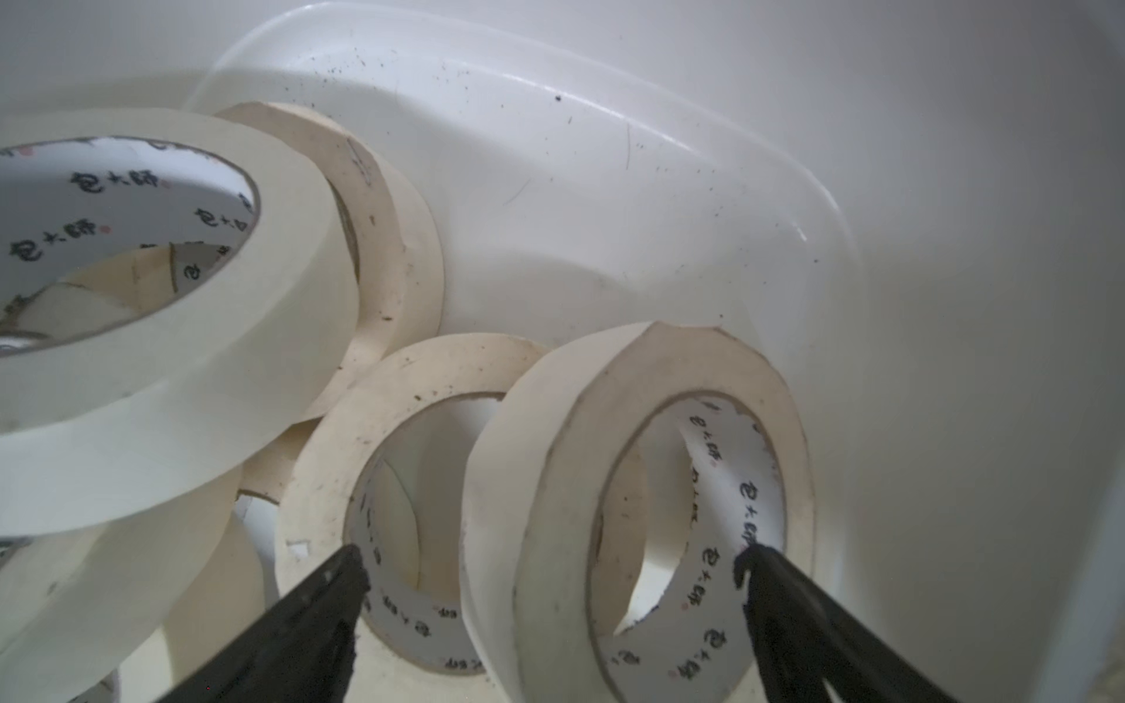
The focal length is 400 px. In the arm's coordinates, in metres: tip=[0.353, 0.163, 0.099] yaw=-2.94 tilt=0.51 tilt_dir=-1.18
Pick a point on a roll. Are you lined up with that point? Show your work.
Roll: pixel (135, 408)
Going straight down, the gripper lands at: (577, 474)
Error right in the picture ≈ -0.083 m
Error up in the picture ≈ 0.037 m
Picture right, in the arm's axes = (cos(yaw), sin(yaw)) = (cos(-2.94), sin(-2.94)) = (-0.980, -0.200)
Picture up, in the arm's axes = (-sin(yaw), cos(yaw)) = (0.200, -0.980)
Move = error right × picture right + error up × picture up = -0.083 × (-0.980, -0.200) + 0.037 × (0.200, -0.980) = (0.089, -0.020) m
Goal = tip + move = (0.353, 0.163) + (0.089, -0.020) = (0.442, 0.143) m
Length of the move = √(0.089² + (-0.020)²) = 0.091 m
Lined up (within 0.02 m)? 0.091 ≥ 0.02, so no
